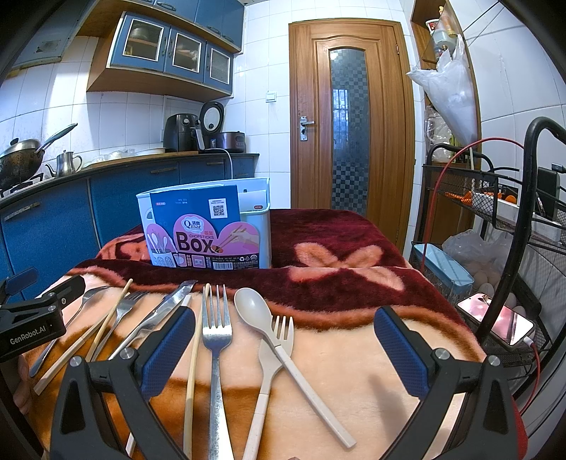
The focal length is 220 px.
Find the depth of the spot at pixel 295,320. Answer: 184 mm.
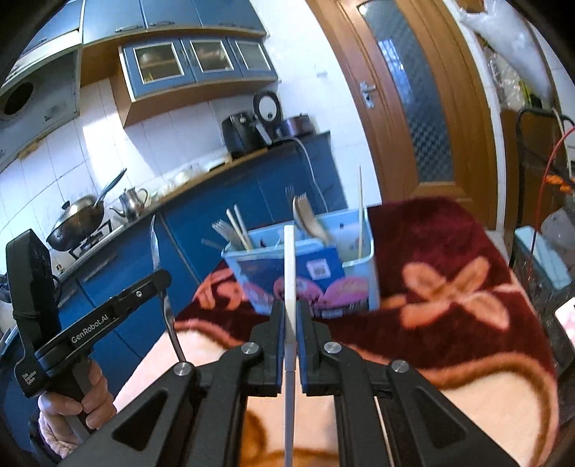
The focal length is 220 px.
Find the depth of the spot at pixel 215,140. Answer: 1312 mm.
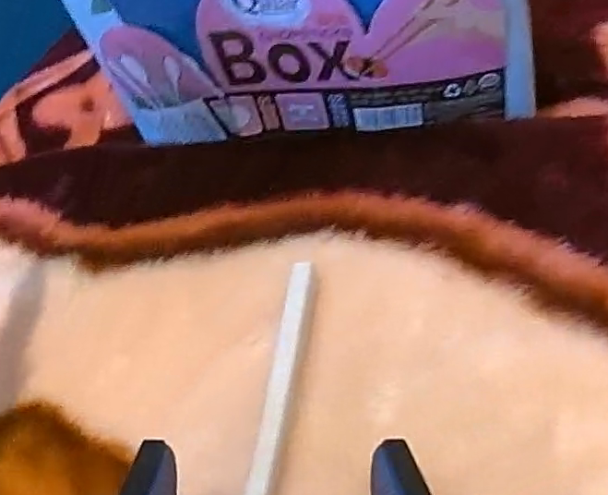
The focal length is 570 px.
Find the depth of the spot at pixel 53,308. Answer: 202 mm.
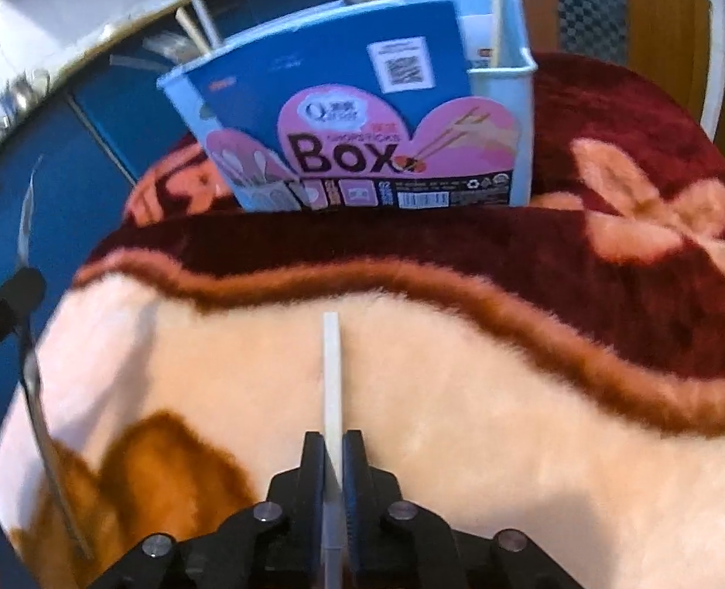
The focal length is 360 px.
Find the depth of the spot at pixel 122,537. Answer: 111 mm.
